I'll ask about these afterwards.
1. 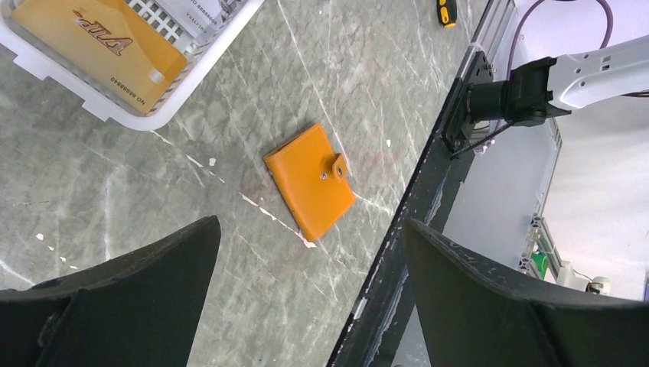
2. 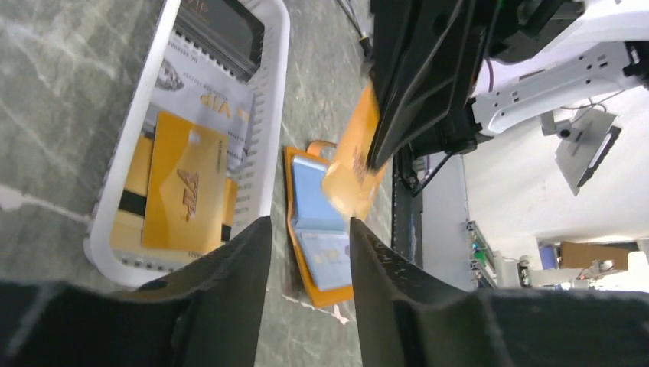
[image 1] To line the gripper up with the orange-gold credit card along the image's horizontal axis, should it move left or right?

Left

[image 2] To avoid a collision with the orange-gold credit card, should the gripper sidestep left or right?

Right

